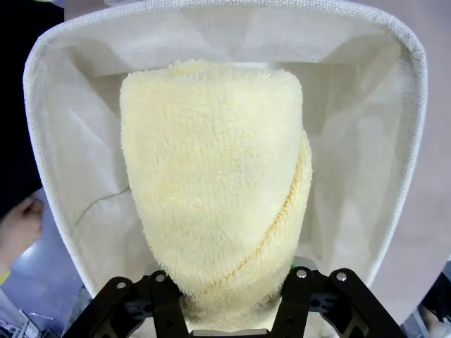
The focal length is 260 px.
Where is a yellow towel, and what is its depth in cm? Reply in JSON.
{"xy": [216, 149], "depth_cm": 7.8}
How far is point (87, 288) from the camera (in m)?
0.170
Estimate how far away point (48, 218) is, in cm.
144.5
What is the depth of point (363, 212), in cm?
16.7
